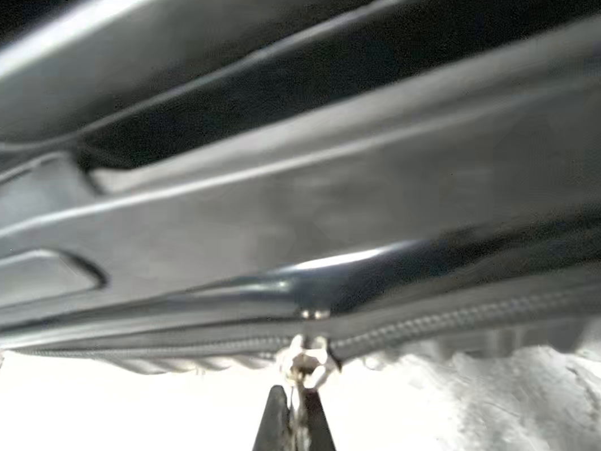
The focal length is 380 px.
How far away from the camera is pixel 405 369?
171 mm

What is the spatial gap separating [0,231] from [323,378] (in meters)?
0.08

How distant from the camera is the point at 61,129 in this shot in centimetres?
5.7

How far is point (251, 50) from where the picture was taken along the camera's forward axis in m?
0.05

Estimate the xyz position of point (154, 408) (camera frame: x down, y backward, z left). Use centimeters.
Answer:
(9.0, -21.2, 7.9)

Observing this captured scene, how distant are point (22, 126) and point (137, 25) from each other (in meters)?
0.03

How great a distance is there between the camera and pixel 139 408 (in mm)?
215

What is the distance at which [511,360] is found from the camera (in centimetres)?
15.7

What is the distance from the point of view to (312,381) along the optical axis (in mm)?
98

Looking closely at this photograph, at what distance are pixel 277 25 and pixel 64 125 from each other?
0.04m

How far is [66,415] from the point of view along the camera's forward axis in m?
0.23

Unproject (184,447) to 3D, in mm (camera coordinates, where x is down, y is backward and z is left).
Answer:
(100, -193, 56)

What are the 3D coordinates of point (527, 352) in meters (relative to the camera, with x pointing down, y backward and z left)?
(0.047, -0.156, -0.091)

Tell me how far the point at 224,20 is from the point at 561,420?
167 mm

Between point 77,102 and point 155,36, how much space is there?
16mm

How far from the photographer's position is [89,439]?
8.56 inches

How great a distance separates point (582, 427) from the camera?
0.14m

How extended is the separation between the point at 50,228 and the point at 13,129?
1.6 cm
